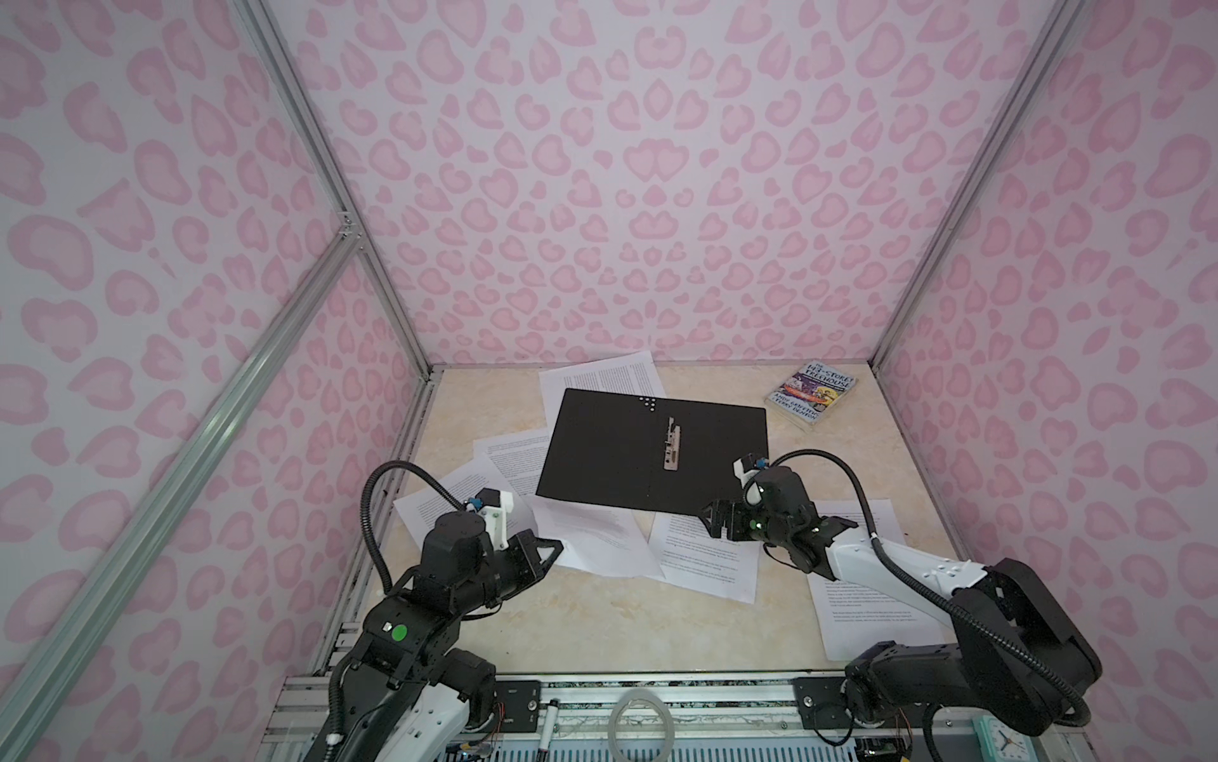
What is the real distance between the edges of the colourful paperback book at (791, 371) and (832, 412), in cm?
14.7
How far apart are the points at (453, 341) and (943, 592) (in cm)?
111.5
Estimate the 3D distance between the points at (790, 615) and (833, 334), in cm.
70.5
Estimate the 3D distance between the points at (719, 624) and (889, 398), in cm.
76.4
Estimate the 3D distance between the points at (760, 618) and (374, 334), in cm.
98.6
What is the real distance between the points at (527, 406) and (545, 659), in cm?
55.9
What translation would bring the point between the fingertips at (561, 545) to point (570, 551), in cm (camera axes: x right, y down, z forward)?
1.4, 1.0, 0.2
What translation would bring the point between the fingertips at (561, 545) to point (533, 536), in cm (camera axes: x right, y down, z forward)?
-2.7, -3.3, -7.7
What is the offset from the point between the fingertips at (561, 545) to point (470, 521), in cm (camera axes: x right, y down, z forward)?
-8.4, -7.5, -16.1
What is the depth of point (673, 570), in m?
0.893
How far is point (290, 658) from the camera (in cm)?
78.9
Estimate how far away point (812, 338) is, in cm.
121.5
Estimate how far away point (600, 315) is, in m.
1.154
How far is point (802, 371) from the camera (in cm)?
119.1
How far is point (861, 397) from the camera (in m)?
1.155
